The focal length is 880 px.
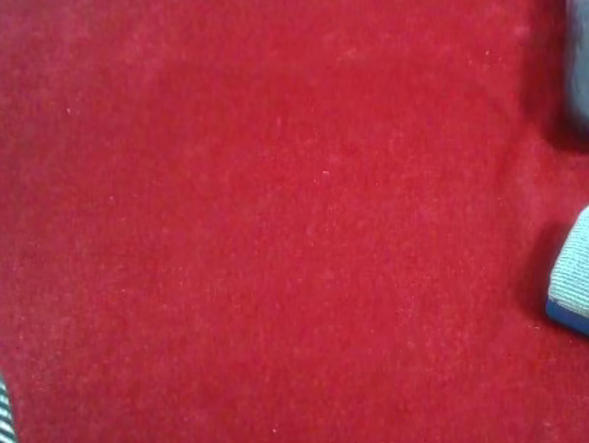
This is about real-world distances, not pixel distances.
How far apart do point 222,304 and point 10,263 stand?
0.104 meters

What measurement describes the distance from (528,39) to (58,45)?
26.2 cm

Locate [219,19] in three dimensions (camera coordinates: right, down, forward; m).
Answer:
(-0.042, -0.115, 0.509)

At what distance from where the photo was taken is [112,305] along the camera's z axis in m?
0.415

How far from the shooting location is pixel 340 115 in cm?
46.7

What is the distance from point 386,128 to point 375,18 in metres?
0.080

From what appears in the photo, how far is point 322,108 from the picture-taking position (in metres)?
0.470

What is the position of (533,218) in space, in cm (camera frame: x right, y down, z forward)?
(11.6, -0.1, 42.4)

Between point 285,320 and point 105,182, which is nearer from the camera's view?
point 285,320

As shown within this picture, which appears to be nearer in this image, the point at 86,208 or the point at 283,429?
the point at 283,429

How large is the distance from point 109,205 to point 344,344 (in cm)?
13.9

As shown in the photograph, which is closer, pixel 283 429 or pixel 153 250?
pixel 283 429

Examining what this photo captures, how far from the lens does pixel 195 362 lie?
1.301ft

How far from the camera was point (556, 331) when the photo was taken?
1.285 feet

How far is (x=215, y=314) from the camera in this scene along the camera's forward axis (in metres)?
0.408

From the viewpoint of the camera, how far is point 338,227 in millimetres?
429

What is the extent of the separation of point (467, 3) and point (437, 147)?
0.348 ft

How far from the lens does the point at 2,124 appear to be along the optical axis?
47.7 centimetres

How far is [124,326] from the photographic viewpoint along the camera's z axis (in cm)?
40.9

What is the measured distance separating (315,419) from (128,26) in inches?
10.08

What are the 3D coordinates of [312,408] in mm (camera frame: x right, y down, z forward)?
(8, 80, 381)

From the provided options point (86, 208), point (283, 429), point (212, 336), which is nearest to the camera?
point (283, 429)

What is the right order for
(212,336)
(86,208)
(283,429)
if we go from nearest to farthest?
(283,429) → (212,336) → (86,208)
